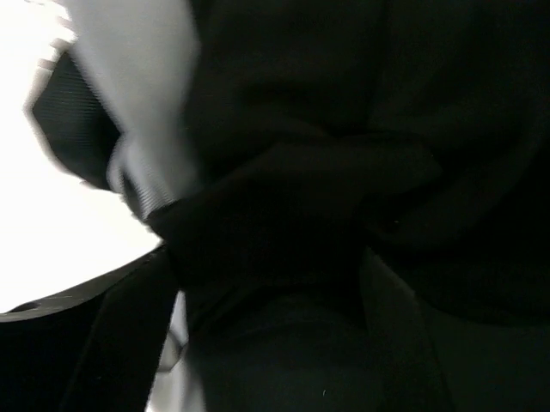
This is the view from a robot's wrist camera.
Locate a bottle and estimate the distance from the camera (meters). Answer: Bottle not found
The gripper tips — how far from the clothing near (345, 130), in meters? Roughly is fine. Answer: 0.06
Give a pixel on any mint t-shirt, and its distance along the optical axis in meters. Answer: Not found
